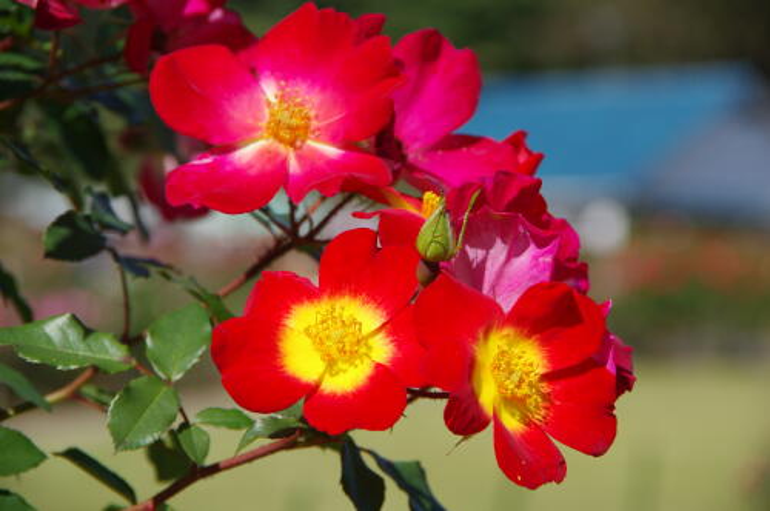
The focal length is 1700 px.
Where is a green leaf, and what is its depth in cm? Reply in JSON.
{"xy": [100, 473], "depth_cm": 55.7}
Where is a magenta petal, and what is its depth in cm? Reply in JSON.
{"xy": [230, 179], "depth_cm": 50.6}
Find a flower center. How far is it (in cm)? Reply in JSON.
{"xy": [519, 374], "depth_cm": 48.5}
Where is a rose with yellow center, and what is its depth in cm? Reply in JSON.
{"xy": [328, 339], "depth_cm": 48.9}
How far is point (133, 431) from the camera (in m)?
0.503
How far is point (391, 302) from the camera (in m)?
0.486
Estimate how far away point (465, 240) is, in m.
0.488
